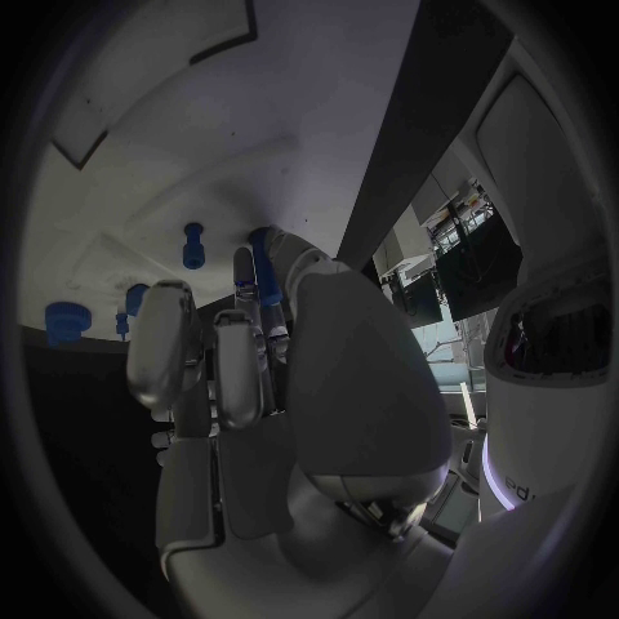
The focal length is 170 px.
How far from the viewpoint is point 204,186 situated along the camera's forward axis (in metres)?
0.071

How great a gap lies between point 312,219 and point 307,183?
3.9 cm

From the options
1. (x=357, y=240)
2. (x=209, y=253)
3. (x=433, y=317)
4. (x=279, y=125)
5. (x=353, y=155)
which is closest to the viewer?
(x=279, y=125)

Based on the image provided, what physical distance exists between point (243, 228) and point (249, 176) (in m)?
0.038

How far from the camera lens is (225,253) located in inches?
5.13

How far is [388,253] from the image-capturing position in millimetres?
1424

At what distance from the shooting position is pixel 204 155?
2.42 inches

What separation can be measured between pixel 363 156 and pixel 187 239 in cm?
11.8

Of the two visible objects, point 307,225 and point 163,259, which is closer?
point 163,259

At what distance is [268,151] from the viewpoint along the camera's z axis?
0.072 m

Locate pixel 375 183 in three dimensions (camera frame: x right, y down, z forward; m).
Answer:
(0.058, -0.083, 0.125)

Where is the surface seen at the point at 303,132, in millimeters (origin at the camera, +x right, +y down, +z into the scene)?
(-1, -70, 70)

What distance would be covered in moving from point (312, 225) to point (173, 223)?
0.109 m

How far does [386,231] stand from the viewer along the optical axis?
218mm

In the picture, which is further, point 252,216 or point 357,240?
point 357,240

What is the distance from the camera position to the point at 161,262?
0.337 feet

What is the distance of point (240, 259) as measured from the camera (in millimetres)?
130

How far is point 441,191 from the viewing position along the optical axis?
0.663 meters

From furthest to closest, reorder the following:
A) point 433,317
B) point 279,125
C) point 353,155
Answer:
point 433,317
point 353,155
point 279,125

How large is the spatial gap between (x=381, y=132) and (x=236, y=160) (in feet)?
0.277

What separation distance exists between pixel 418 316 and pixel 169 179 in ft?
5.844

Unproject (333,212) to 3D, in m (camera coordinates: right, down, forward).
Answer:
(0.023, -0.066, 0.141)

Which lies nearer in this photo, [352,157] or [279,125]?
[279,125]
